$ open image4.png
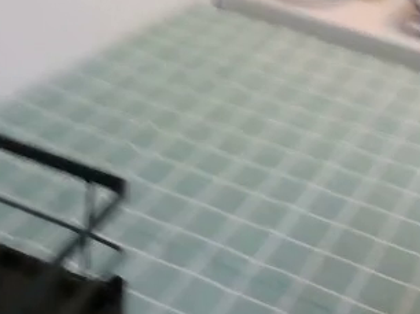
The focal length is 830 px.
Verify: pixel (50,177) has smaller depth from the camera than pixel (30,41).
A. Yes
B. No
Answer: A
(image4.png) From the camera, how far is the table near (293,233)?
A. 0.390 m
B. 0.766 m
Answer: B
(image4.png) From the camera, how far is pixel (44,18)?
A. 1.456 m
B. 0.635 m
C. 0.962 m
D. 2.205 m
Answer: C
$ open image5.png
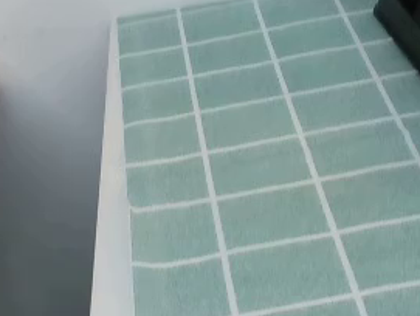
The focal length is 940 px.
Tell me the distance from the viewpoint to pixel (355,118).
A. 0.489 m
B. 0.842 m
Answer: A
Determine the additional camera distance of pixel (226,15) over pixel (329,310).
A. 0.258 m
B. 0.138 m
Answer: A
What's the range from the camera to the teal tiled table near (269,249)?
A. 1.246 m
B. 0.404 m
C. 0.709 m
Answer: B
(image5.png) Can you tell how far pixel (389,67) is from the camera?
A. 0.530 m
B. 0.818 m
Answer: A
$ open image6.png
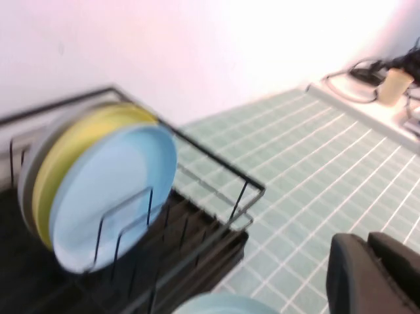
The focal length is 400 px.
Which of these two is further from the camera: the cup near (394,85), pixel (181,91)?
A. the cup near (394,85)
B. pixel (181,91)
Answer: A
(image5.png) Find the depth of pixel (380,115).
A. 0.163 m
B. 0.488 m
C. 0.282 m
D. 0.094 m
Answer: B
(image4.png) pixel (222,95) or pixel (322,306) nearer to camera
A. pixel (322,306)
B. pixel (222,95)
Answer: A
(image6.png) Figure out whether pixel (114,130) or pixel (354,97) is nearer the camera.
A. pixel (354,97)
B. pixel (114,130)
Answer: B
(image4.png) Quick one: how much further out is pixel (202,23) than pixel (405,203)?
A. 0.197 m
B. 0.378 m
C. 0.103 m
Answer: B
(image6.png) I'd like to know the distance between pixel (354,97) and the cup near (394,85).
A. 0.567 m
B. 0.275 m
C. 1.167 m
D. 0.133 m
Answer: D
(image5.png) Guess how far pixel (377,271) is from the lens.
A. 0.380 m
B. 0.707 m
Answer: A
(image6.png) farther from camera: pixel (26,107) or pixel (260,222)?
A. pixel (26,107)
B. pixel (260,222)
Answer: B
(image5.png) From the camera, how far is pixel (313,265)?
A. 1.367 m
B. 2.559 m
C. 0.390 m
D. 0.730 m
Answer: C
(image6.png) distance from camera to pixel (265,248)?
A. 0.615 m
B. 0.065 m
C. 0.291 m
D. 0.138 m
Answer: A
